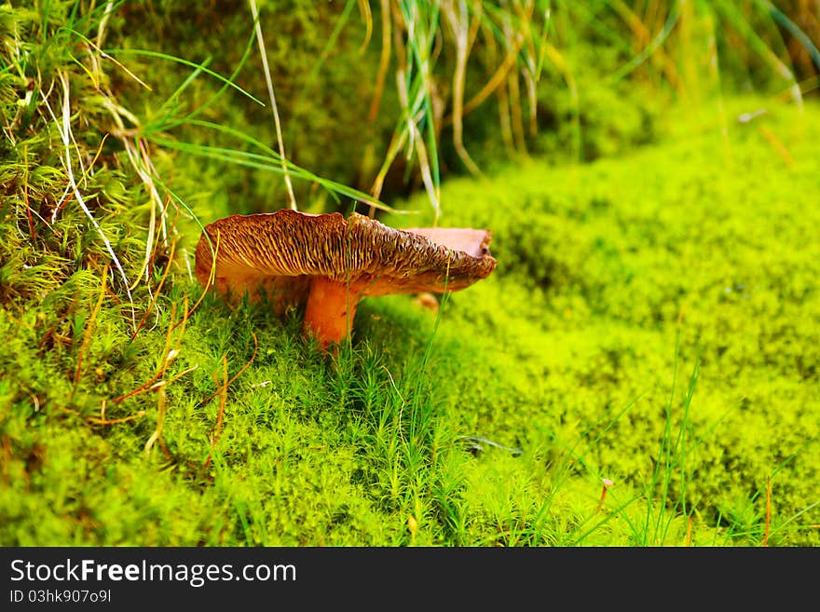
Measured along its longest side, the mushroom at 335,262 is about 8.8 cm.
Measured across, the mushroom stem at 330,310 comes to 1.5 cm.
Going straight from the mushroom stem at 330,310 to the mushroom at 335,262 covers 2.5 cm.
